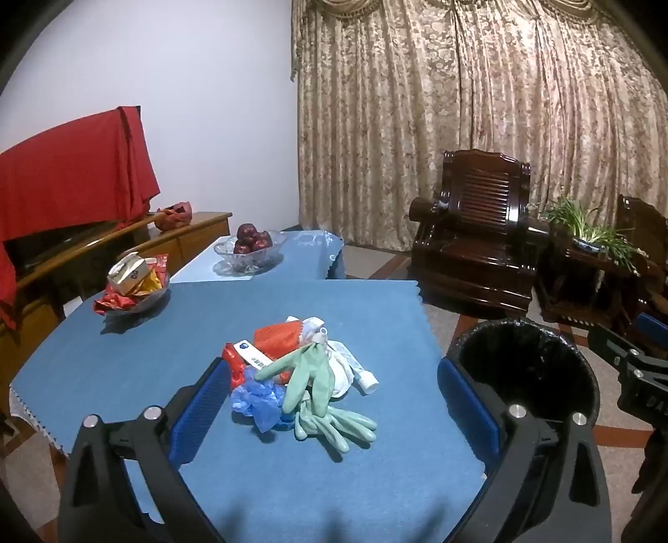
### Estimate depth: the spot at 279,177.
Roughly 2.43 metres.

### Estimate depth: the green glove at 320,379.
Roughly 0.36 metres.

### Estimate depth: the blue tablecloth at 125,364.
Roughly 0.43 metres.

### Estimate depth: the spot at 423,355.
Roughly 0.47 metres.

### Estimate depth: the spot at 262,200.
Roughly 2.33 metres.

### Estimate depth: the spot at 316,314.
Roughly 0.60 metres.

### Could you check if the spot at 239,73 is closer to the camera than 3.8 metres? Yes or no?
yes

